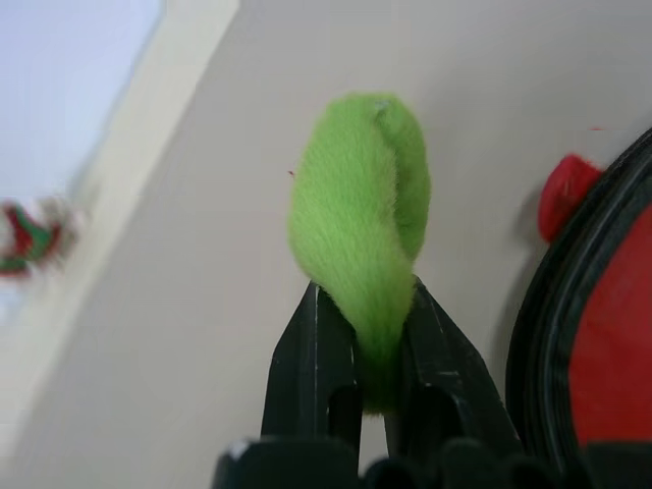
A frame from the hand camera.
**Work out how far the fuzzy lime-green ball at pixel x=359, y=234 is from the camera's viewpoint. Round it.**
0.07m.

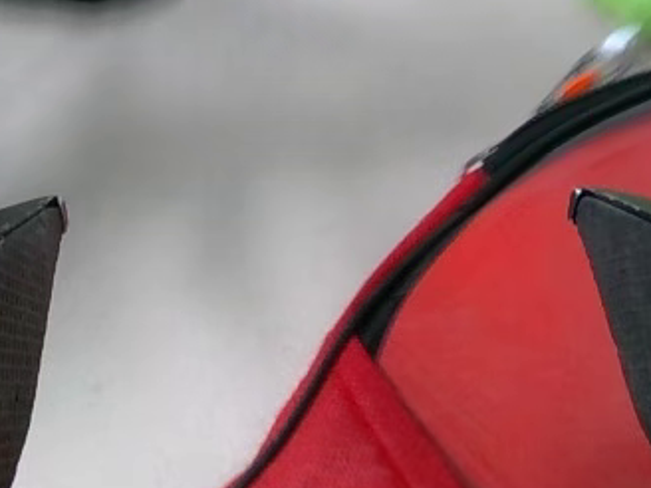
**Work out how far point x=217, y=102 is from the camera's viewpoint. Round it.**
0.26m.

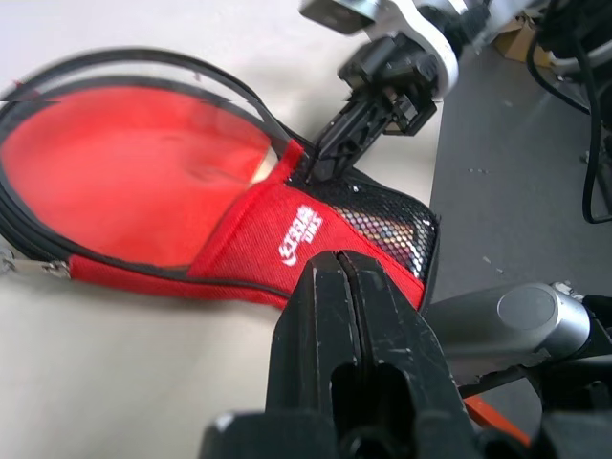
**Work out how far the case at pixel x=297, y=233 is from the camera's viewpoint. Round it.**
0.20m.

